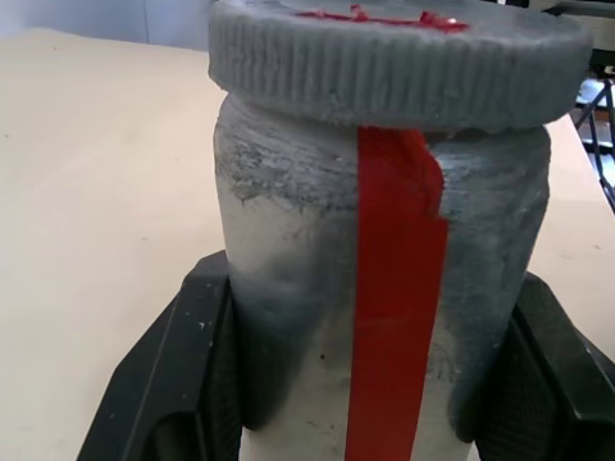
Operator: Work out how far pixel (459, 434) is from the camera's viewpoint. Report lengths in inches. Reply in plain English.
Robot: It's roughly 3 inches from the lens.
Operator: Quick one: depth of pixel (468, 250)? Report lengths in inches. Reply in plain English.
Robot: That's 2 inches.
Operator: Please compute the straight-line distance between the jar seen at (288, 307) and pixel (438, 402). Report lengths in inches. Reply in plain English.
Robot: They're about 1 inch apart.
